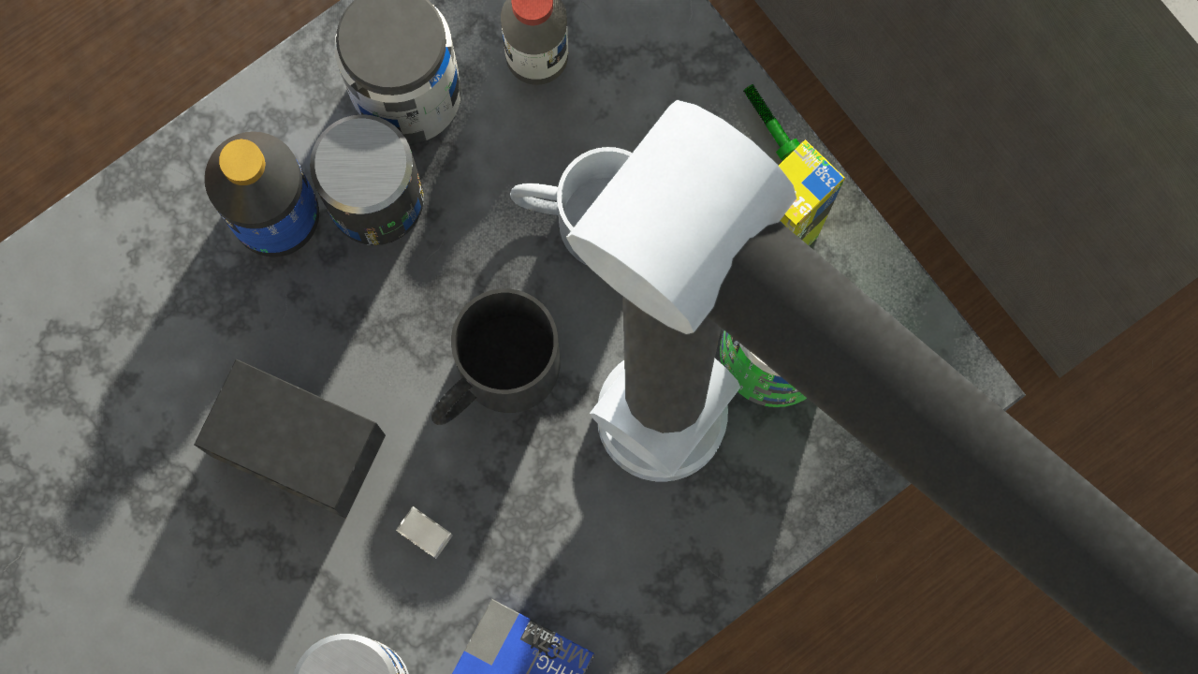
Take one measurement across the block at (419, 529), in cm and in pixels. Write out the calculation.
Actual span ≈ 3.5 cm
Opposite edges: (404, 518), (443, 546)
Span in pixels = sqrt((443 - 404)^2 + (546 - 518)^2) = 48 px
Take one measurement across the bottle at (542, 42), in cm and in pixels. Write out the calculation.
Actual span ≈ 4.8 cm
Opposite edges: (504, 42), (567, 42)
Span in pixels = 567 - 504 = 63 px
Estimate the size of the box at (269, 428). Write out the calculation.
Actual span ≈ 12.2 cm
Opposite edges: (214, 403), (367, 473)
Span in pixels = sqrt((367 - 214)^2 + (473 - 403)^2) = 168 px
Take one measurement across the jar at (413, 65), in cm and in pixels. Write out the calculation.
Actual span ≈ 8.2 cm
Opposite edges: (344, 80), (455, 56)
Span in pixels = sqrt((455 - 344)^2 + (80 - 56)^2) = 114 px
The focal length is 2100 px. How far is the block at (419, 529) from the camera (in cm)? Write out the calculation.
Depth = focal length * actual span / span in pixels = 2100 * 3.5 / 48 = 153.1 cm
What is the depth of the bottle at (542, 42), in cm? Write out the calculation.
Depth = focal length * actual span / span in pixels = 2100 * 4.8 / 63 = 160.0 cm
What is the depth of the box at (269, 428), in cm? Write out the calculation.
Depth = focal length * actual span / span in pixels = 2100 * 12.2 / 168 = 152.5 cm
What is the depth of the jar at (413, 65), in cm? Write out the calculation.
Depth = focal length * actual span / span in pixels = 2100 * 8.2 / 114 = 151.1 cm
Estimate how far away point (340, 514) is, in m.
1.548
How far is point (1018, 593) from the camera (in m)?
2.209
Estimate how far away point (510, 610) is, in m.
1.537
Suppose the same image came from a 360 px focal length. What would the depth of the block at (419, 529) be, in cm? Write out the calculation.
Depth = focal length * actual span / span in pixels = 360 * 3.5 / 48 = 26.2 cm
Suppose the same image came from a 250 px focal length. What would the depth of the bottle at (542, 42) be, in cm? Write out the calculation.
Depth = focal length * actual span / span in pixels = 250 * 4.8 / 63 = 19.0 cm
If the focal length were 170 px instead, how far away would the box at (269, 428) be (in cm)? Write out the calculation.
Depth = focal length * actual span / span in pixels = 170 * 12.2 / 168 = 12.3 cm
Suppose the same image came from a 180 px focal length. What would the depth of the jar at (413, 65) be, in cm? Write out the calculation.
Depth = focal length * actual span / span in pixels = 180 * 8.2 / 114 = 12.9 cm
